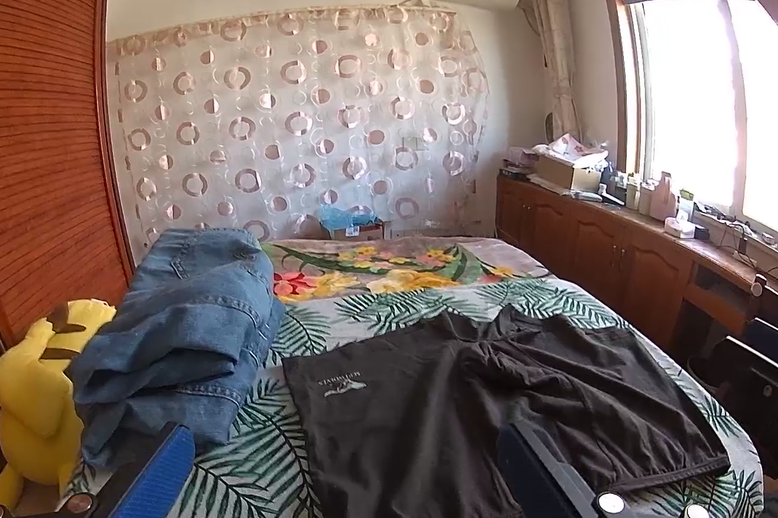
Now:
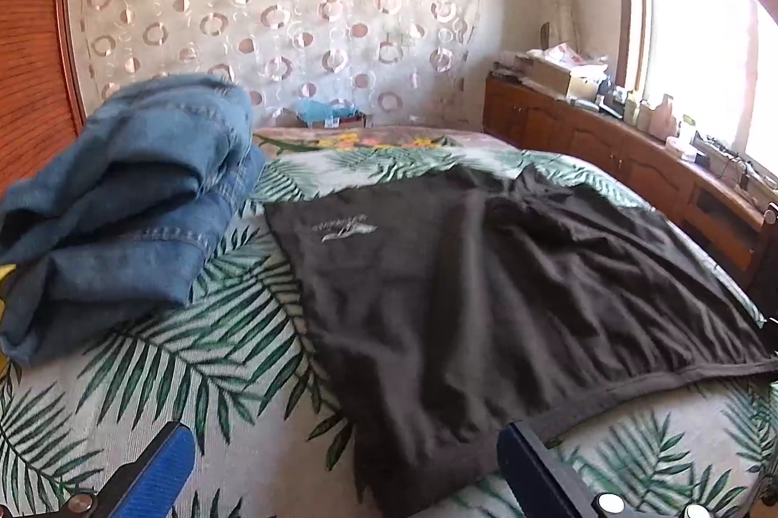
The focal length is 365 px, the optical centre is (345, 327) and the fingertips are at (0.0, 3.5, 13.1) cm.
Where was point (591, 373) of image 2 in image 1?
[508, 499]
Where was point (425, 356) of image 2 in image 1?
[382, 489]
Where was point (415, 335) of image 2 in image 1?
[378, 474]
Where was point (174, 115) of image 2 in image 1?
[214, 310]
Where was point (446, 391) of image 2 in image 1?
[391, 513]
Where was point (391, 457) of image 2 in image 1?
out of view
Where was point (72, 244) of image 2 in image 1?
[143, 395]
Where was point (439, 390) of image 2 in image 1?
[386, 513]
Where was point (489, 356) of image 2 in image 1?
[428, 488]
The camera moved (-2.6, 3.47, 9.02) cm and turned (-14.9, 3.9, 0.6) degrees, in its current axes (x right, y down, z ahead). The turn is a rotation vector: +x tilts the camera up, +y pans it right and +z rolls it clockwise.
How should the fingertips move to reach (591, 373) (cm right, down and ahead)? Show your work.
In image 1: (508, 499)
Lens distortion: too large to triangulate
Depth ≈ 15.3 cm
Right of the camera ≈ 12.5 cm
Down from the camera ≈ 2.3 cm
From the fingertips = (right, down, depth) - fingertips = (12.5, 2.3, 15.3) - (0.0, 3.5, 13.1) = (12.5, -1.2, 2.2) cm
Would closing now pinch that exact spot? no
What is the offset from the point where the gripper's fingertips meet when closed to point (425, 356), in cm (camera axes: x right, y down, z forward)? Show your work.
In image 1: (382, 489)
Lens distortion: small
Corrected for the turn = (382, 489) rotated by (14.9, -3.9, -0.6) degrees = (356, 384)
Disparity in x = 356 - 425 = -69 px
Pixels from centre = 356 - 345 = 11 px
Depth = (focal length * move right - pixels from centre * move ahead) / disparity = (365 * (-2.6) - 11 * 9.02) / (-69) = (-949 - 99.22) / (-69) = -1048.22 / (-69) = 15.2 cm
Right of the camera = (x - centre x) * depth / focal length = (425 - 345) * 15.2 / 365 = 3.3 cm
Down from the camera = (y - centre y) * depth / focal length = (356 - 327) * 15.2 / 365 = 1.2 cm
From the fingertips = (right, down, depth) - fingertips = (3.3, 1.2, 15.2) - (0.0, 3.5, 13.1) = (3.3, -2.3, 2.1) cm
Would closing now pinch that exact spot? no
